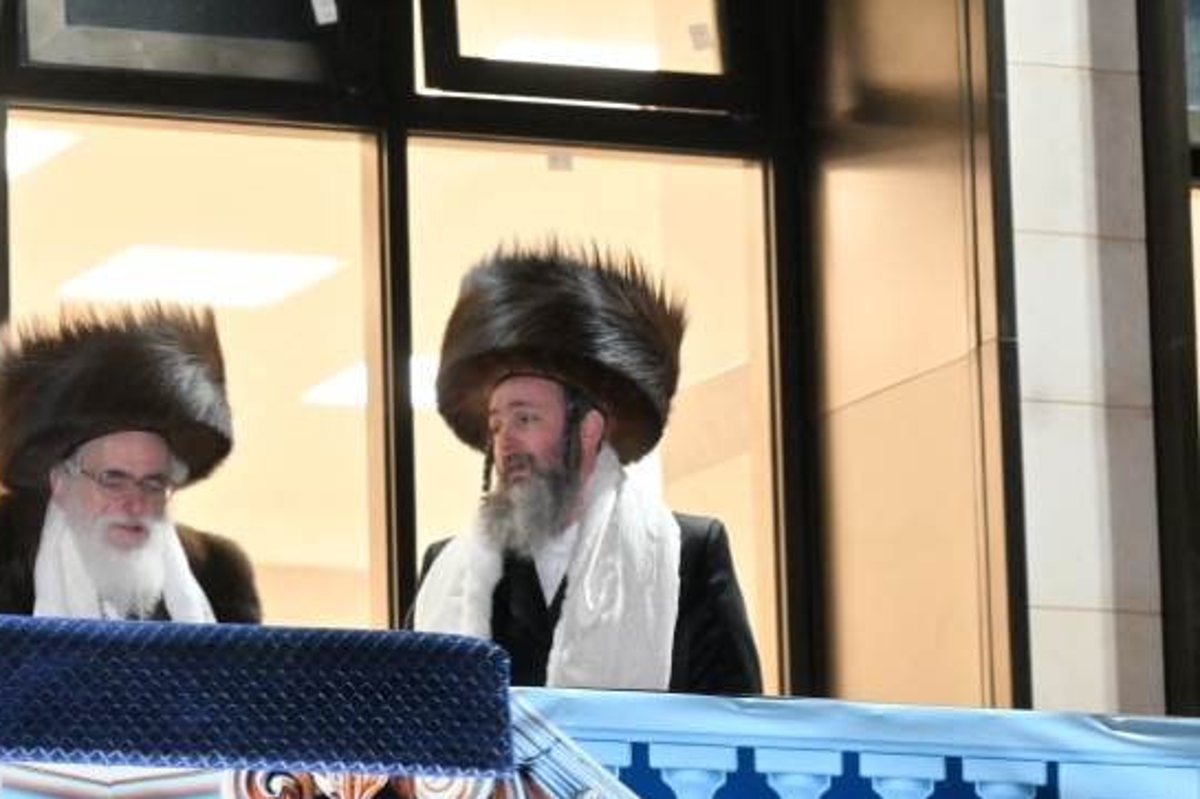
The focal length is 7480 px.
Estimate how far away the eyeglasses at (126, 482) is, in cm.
1135.0
